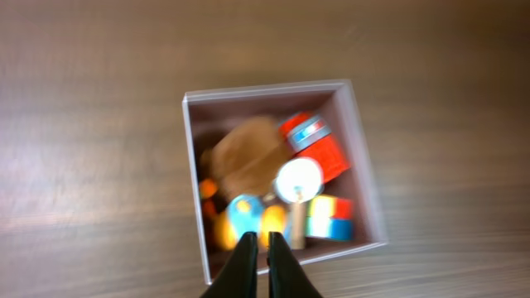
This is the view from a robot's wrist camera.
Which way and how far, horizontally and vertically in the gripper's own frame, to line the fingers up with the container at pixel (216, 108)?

left: 6.1 cm; down: 2.9 cm

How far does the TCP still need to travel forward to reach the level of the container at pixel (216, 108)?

about 25.0 cm

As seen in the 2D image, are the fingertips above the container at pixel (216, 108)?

no

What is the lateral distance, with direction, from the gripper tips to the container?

left: 6.1 cm

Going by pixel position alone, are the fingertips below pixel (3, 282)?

no

